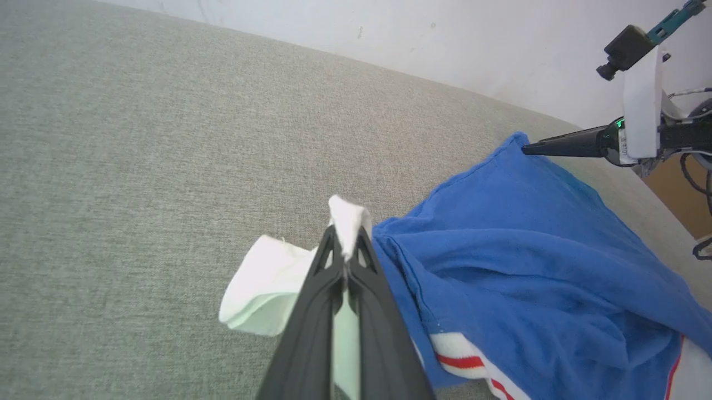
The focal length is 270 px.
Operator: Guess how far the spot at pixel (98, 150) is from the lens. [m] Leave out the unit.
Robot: 0.16
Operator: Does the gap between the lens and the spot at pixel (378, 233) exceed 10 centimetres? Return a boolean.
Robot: true
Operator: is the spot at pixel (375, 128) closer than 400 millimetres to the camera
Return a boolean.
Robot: true
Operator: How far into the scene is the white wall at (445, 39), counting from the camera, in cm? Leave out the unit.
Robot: 52
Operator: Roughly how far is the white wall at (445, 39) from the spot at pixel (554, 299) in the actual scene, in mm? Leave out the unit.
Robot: 495
